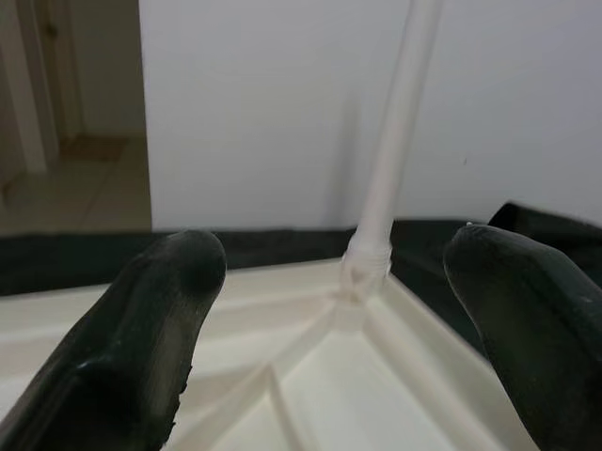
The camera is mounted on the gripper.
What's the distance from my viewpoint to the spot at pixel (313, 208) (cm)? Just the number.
53
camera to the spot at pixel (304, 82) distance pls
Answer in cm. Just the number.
47
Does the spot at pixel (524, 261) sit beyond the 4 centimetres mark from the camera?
yes
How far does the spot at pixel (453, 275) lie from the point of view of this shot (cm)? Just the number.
10
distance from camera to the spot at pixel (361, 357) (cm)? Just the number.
33
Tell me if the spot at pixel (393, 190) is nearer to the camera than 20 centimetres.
no
